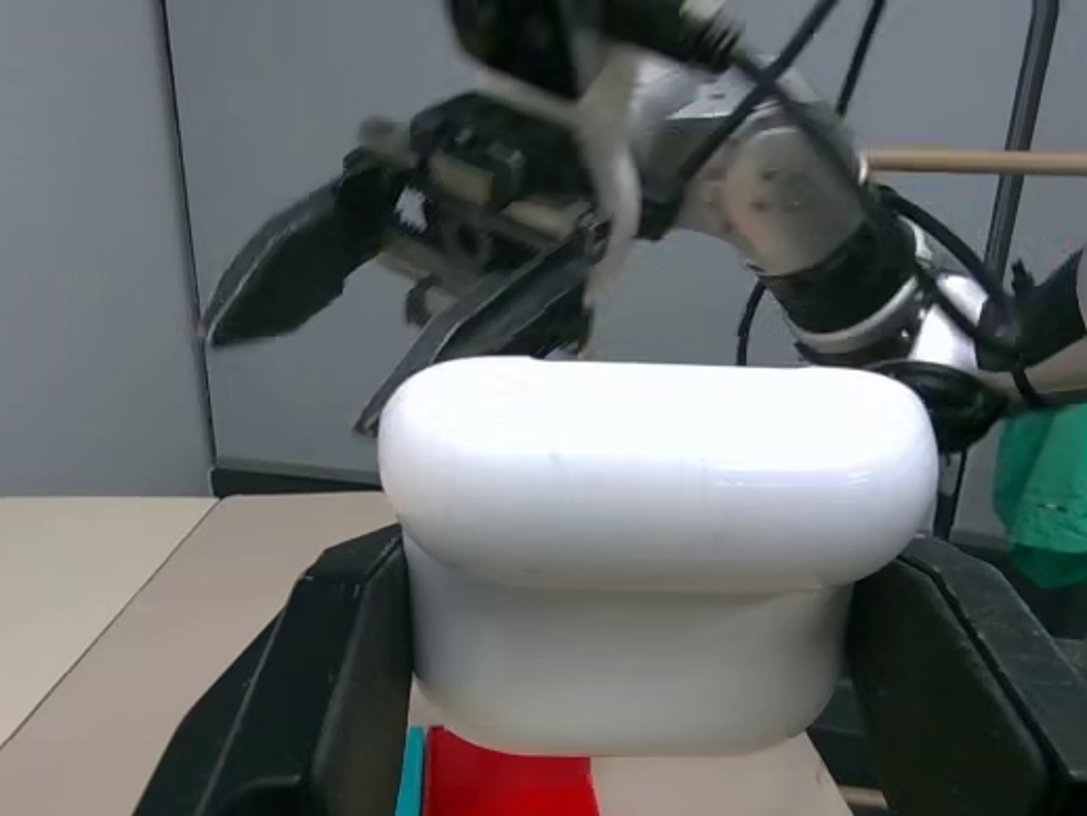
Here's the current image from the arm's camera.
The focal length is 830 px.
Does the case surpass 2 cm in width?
yes

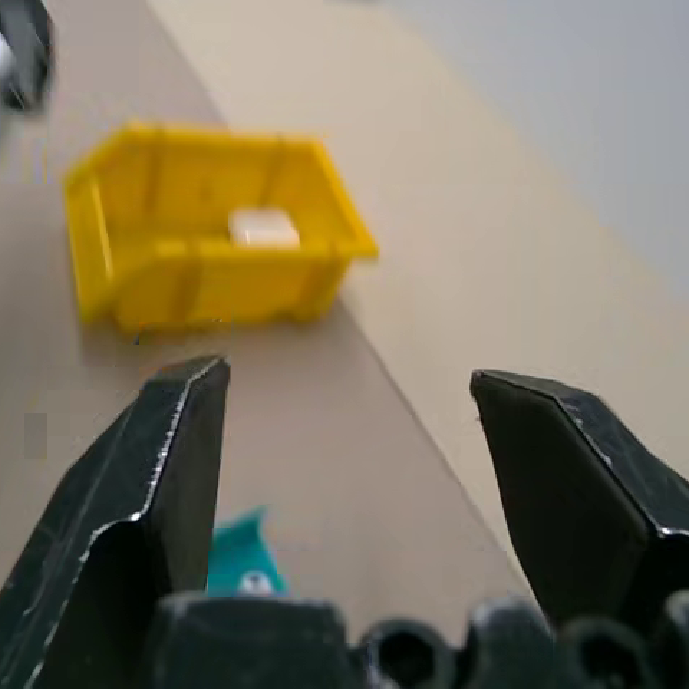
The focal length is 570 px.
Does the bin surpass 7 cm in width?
yes

